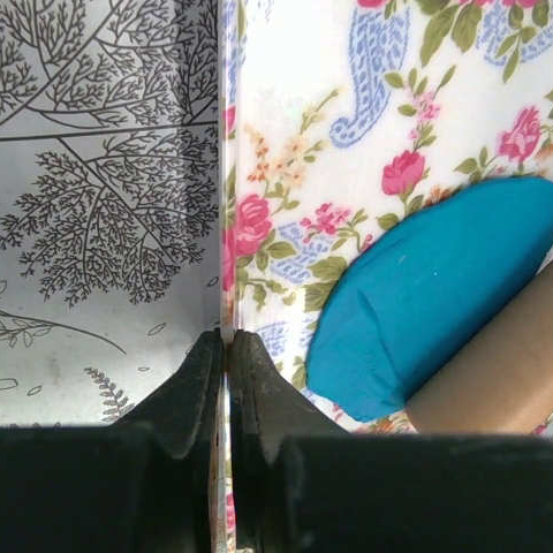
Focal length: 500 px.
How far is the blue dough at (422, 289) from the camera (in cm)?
17.8
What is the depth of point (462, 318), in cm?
19.8
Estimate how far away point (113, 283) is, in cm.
12.9
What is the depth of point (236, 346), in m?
0.12
